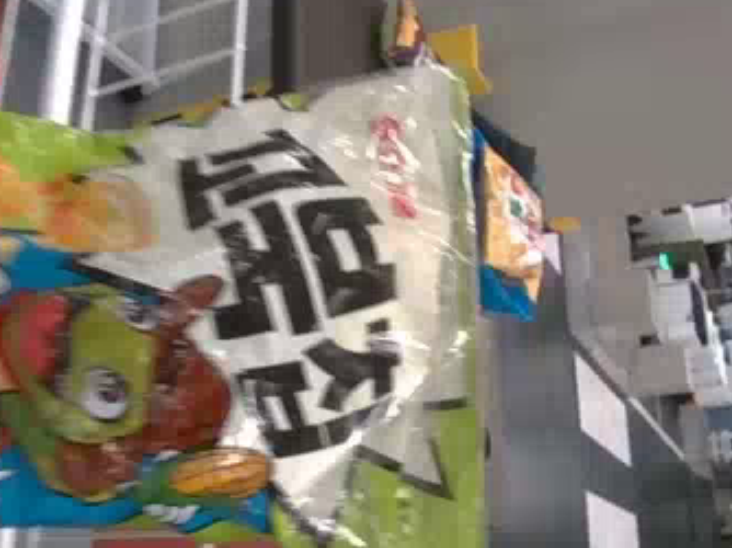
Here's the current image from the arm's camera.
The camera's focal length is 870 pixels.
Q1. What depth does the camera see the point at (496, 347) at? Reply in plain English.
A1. 4.561 meters or so.

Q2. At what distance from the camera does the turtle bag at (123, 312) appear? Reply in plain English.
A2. I'd say 0.231 meters.

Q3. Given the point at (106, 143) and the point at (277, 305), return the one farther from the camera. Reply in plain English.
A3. The point at (106, 143) is the farther one.

